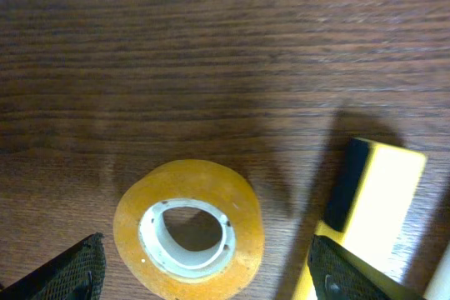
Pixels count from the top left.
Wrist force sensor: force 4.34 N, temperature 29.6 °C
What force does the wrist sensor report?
4.34 N
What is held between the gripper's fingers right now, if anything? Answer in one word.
Nothing
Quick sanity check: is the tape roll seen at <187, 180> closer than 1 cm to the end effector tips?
No.
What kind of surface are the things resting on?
They are on a dark brown wood-grain surface.
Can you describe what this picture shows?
A roll of yellowish-brown tape with a white core lies on a dark wooden surface, next to a yellow, black and white object, with black gripper fingers at the bottom edge.
